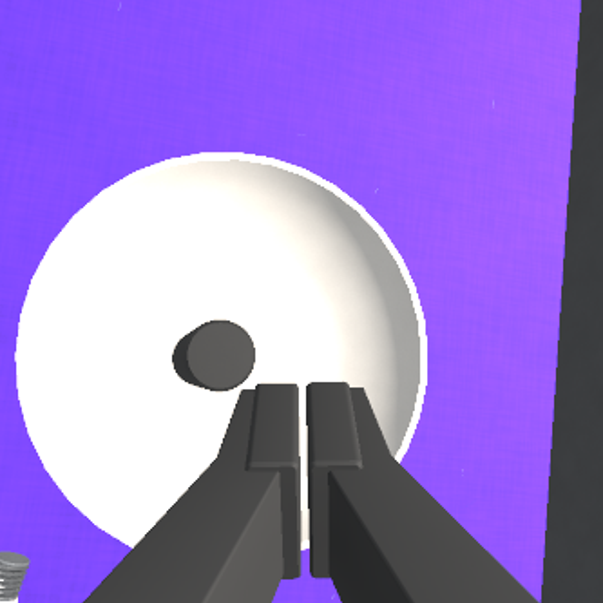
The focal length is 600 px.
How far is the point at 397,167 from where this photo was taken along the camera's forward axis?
0.307 metres

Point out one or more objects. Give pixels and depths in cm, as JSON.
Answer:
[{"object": "cylinder", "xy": [214, 355], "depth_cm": 19.9}, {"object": "bowl", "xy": [189, 274], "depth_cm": 27.0}]

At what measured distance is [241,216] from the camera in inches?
10.58

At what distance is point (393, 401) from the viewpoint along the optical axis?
265mm

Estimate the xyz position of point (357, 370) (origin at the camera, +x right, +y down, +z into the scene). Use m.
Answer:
(0.026, 0.032, 0.277)

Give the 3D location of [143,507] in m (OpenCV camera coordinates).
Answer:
(-0.062, 0.082, 0.237)

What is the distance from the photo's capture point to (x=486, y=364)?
309 mm

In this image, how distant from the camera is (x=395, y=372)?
10.56 inches

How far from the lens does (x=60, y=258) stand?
0.229 metres

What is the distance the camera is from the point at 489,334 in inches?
12.26

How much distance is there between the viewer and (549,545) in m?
0.778
